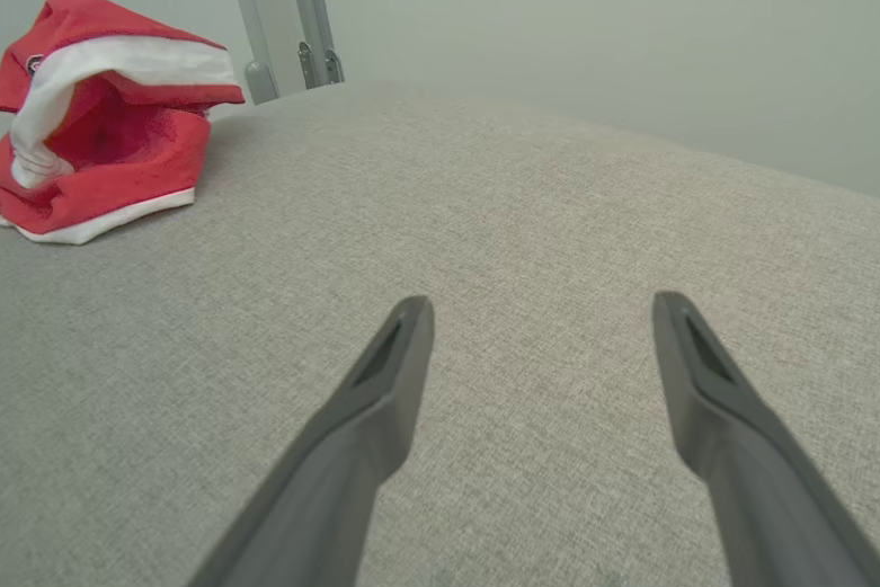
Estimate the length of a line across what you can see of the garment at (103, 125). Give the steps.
Actual size ≈ 14.3 cm
Endpoints: (58, 241), (146, 18)
Size in pixels = √((146 - 58)² + (241 - 18)²) = 240 px
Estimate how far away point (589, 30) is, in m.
0.710
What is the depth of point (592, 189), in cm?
33.1
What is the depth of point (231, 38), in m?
0.889
